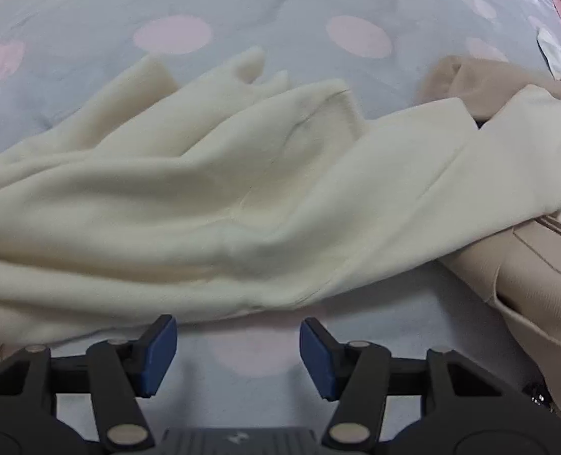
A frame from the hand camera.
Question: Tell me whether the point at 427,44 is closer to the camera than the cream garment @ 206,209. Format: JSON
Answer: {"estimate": false}

